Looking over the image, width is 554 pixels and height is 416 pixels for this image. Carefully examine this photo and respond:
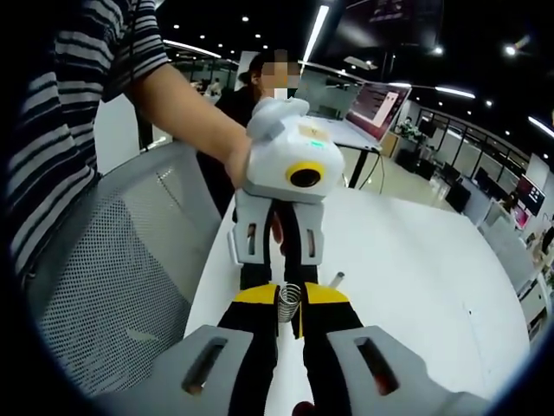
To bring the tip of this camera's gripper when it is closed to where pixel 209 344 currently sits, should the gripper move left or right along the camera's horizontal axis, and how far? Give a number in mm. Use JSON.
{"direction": "left", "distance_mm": 31}

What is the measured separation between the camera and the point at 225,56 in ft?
13.126

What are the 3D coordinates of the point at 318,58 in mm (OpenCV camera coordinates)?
(1028, -4457, 4182)

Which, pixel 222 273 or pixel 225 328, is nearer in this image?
pixel 225 328

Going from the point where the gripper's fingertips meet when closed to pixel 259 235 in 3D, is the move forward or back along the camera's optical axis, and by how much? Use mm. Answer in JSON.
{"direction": "forward", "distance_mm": 23}

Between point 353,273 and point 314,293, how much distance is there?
248mm

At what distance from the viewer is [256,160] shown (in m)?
0.129

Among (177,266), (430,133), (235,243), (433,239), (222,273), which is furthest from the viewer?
(430,133)

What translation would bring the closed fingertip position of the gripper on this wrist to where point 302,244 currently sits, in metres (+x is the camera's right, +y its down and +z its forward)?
(0.012, -0.027, 0.034)

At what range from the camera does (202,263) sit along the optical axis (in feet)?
0.935

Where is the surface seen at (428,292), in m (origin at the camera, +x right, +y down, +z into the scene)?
(0.313, 0.188, 0.270)

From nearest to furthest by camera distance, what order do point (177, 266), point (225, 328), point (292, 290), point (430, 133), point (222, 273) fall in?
point (225, 328), point (292, 290), point (177, 266), point (222, 273), point (430, 133)

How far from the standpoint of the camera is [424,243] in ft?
1.356

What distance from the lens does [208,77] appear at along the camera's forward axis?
431.5 centimetres

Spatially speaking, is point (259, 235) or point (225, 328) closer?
point (225, 328)

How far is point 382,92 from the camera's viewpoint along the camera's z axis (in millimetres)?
536

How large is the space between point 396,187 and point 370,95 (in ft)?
9.577

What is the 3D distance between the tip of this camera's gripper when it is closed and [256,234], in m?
0.052

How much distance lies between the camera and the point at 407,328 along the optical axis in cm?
20.6

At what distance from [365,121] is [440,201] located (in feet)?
13.519

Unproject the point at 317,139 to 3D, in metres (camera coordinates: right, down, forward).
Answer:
(0.023, -0.046, 0.121)

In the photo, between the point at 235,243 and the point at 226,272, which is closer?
the point at 235,243

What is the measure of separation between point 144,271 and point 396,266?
45.1 centimetres

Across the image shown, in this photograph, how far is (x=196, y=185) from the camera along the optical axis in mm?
300

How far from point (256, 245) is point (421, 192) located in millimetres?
4220

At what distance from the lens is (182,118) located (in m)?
0.191

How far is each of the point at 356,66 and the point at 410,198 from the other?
4.419m
